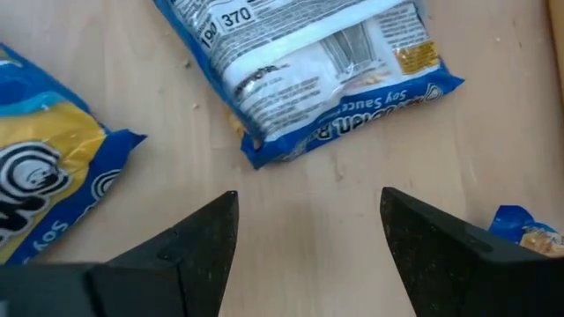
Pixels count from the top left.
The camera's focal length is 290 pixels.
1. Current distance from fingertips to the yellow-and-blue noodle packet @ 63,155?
Roughly 9.1 centimetres.
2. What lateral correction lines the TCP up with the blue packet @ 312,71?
Right: 0.4 centimetres.
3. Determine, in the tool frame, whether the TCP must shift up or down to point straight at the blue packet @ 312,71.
Up.
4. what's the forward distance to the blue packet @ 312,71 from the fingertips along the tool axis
Roughly 3.8 centimetres.
